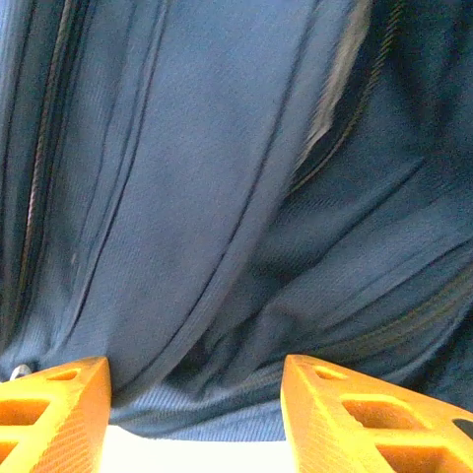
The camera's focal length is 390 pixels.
Looking down the gripper's axis, the fingertips are behind the bag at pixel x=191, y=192 by 0.007 m.
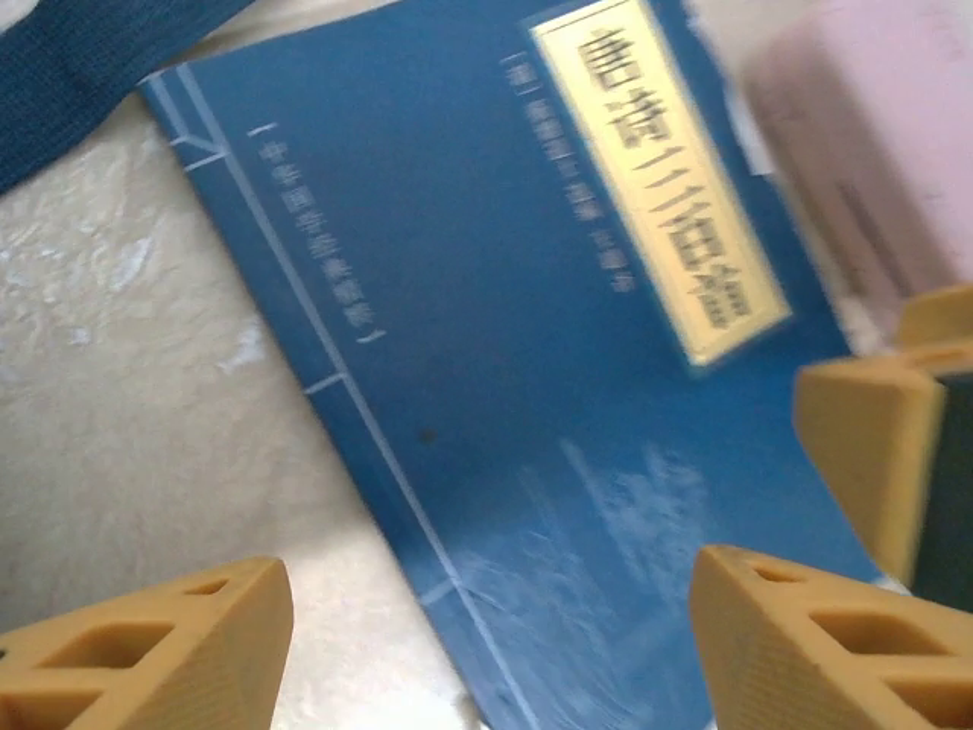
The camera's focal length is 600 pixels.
Looking down the gripper's axis, the fingertips are behind the cover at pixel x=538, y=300 by 0.059 m.
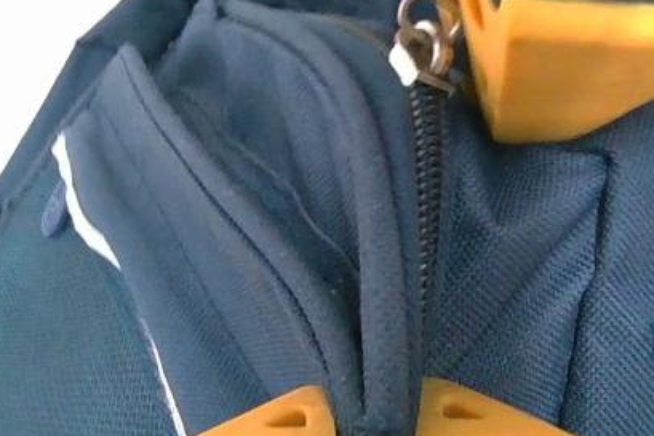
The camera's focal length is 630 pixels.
Looking down the gripper's axis, the fingertips are behind the bag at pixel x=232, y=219 by 0.034 m.
